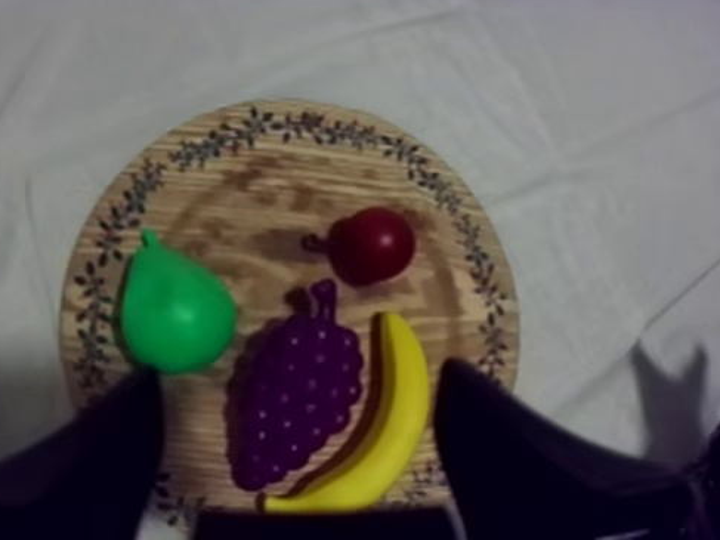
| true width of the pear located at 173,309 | 71 mm |
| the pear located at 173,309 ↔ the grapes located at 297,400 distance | 89 mm |
